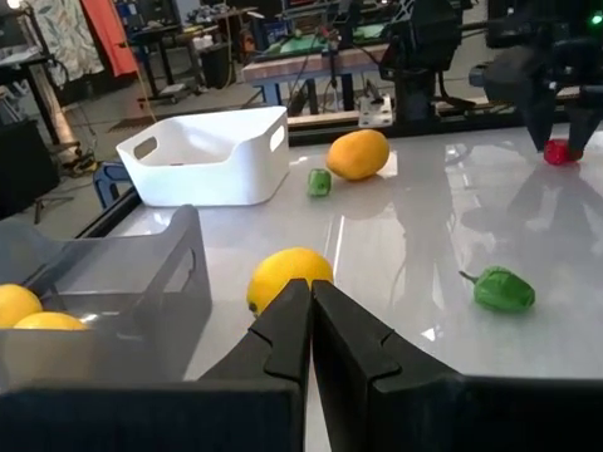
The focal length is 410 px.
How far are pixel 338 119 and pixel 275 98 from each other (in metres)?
1.007

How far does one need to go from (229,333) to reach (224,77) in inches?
209.62

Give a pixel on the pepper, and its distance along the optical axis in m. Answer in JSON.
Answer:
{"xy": [558, 155], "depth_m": 0.449}

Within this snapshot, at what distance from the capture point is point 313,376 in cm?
23.1

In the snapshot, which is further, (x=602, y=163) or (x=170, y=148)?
(x=170, y=148)

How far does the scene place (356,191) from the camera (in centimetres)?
47.1

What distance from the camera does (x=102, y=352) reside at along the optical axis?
20.5cm

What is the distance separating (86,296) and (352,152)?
0.315 m

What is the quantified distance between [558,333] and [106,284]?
345 mm

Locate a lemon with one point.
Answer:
(288, 275)

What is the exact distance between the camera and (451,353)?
254 millimetres

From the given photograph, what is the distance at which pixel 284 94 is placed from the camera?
1.904 meters

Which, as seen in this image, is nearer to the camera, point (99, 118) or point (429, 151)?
point (429, 151)

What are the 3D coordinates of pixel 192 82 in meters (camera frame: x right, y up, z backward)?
(-1.374, 1.814, -5.058)

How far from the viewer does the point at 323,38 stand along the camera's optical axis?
1763mm

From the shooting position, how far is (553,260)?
318 millimetres

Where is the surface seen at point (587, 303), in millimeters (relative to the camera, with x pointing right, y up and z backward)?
(187, -51, -277)

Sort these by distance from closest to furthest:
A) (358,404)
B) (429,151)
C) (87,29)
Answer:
(358,404) → (429,151) → (87,29)

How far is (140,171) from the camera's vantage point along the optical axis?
1.569ft
